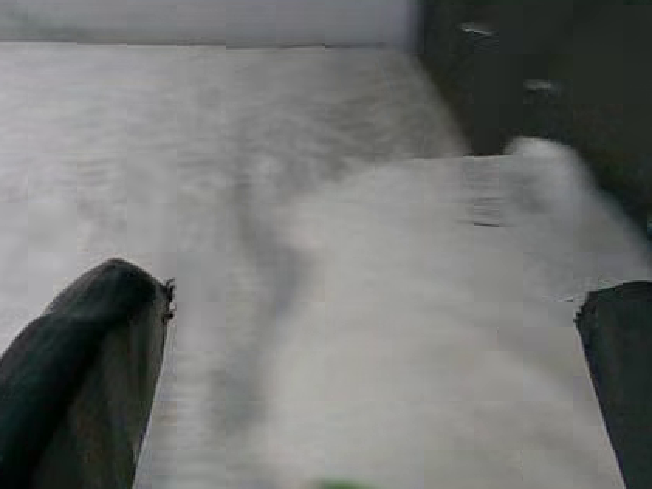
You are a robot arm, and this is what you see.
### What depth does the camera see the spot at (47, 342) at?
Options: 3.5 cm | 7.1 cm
7.1 cm

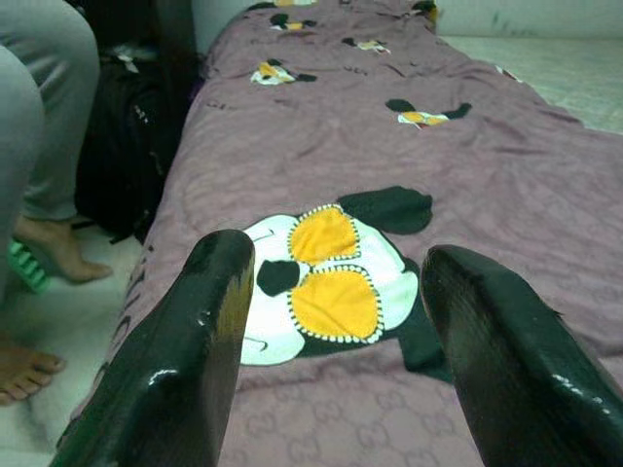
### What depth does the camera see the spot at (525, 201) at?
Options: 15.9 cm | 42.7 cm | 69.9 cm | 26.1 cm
42.7 cm

